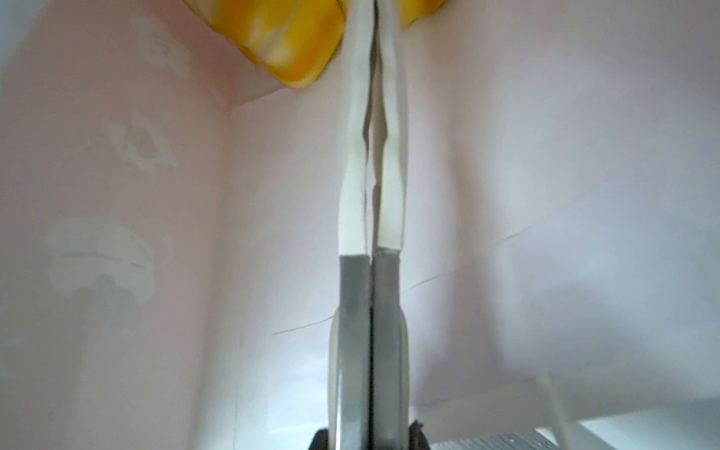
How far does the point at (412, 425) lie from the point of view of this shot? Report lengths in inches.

3 inches

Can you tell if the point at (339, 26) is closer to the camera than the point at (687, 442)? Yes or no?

no

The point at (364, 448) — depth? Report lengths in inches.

3 inches

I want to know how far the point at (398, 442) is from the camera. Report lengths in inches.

3 inches

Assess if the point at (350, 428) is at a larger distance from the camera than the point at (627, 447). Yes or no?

no

